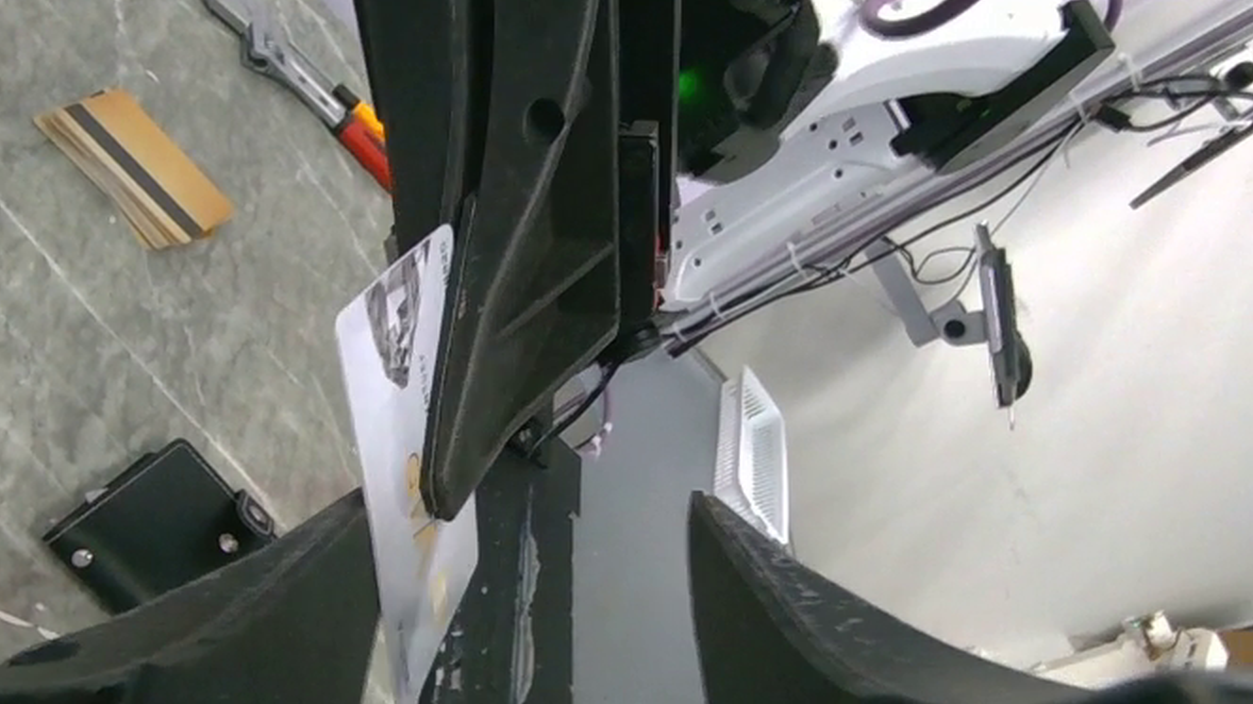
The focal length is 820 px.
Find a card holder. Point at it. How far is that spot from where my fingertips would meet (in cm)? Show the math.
Where the fingertips would meet: at (538, 506), depth ≈ 14.9 cm
Card holder: at (165, 527), depth ≈ 35.4 cm
Ahead = object depth − fingertip depth = 35.4 − 14.9 = 20.5 cm
Right of the fingertips ≈ -17.1 cm
Down from the fingertips ≈ 3.4 cm
Straight-line distance = √(ahead² + right² + down²) = √(20.5² + (-17.1)² + 3.4²) = 26.9 cm
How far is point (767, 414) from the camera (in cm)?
109.4
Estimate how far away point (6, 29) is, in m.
0.425
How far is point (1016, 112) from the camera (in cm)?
43.8
